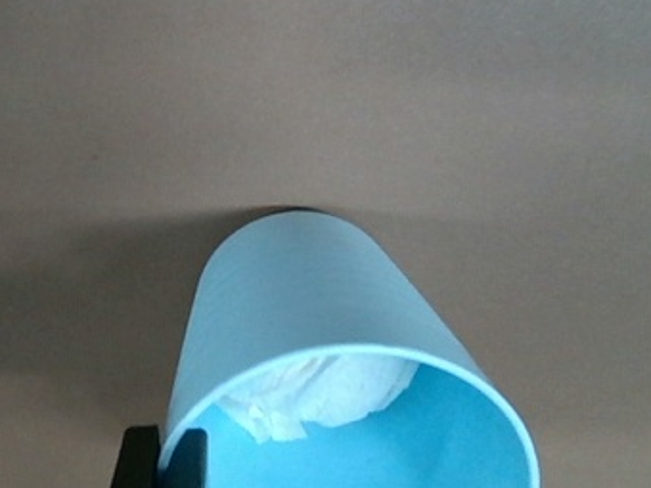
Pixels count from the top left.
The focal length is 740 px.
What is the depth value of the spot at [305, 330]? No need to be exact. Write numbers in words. thirteen centimetres
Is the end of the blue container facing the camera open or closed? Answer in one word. Open
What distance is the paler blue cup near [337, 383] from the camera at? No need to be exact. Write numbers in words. twenty centimetres
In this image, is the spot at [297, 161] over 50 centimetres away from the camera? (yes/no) no
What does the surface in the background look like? It is a plain, smooth-looking brownish-grey surface.
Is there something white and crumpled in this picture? Yes, there is something white and crumpled that looks like tissue.
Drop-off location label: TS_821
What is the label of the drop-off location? TS_821
